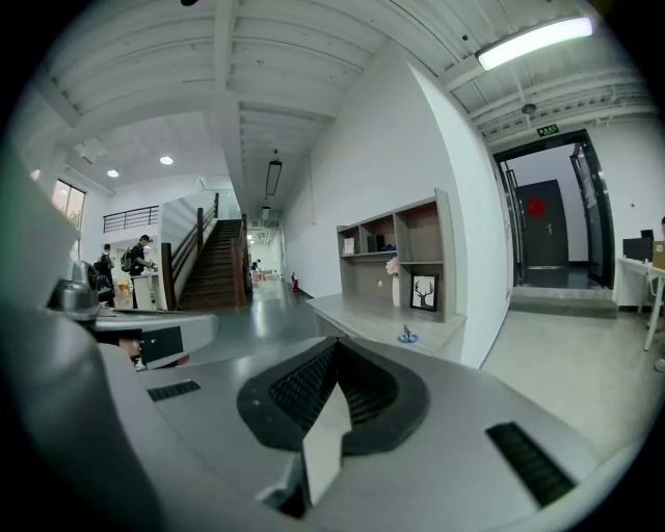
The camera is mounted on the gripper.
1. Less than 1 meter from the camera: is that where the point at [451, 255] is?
yes
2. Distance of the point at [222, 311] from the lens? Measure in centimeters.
~231.6 centimeters
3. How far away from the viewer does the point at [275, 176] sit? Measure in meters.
~2.403 meters
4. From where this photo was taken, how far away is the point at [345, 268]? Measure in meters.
~1.358 meters
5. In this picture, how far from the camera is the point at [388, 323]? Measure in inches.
~27.0 inches
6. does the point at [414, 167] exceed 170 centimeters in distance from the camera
no
